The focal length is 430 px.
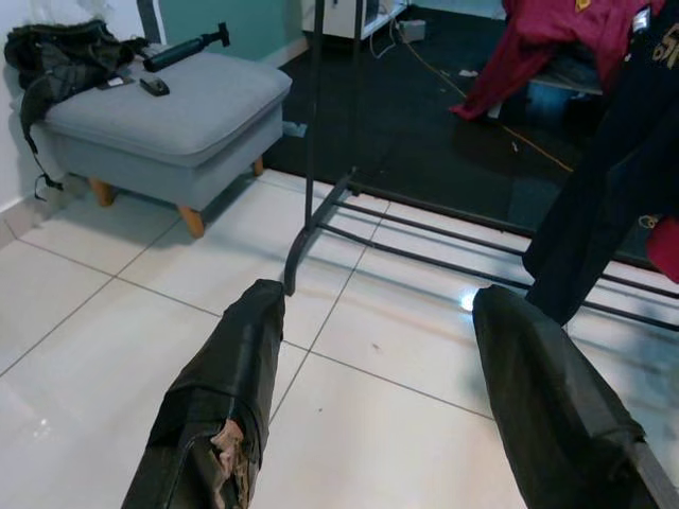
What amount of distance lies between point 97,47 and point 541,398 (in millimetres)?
1246

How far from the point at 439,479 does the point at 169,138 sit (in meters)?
0.856

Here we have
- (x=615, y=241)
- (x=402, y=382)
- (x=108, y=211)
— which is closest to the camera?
(x=615, y=241)

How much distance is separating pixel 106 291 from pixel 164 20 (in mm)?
896

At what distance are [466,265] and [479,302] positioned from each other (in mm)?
1085

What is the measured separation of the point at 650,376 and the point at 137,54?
146.4 centimetres

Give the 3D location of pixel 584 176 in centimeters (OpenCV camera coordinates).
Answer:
(43.6, -13.1, 76.7)

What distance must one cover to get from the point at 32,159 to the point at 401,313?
3.359ft

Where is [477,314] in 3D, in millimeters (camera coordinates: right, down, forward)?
(35, 17, 109)

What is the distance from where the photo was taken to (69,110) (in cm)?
96.3

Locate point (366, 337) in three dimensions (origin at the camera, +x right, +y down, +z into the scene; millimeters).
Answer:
(57, 198, 961)

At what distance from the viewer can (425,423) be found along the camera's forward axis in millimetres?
828

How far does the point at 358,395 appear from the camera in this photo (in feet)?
2.828

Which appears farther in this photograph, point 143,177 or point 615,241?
point 143,177

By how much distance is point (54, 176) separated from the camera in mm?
1164

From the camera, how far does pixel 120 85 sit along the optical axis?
1.037m

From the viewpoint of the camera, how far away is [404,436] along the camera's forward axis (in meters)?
0.807

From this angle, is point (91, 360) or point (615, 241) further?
point (91, 360)

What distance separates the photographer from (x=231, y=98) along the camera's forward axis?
3.437 ft

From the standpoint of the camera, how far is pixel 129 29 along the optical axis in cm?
123.7

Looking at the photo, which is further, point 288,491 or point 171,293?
point 171,293

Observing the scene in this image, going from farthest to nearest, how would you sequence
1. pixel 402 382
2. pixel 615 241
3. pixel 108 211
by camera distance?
pixel 108 211
pixel 402 382
pixel 615 241

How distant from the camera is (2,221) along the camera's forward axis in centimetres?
108.6
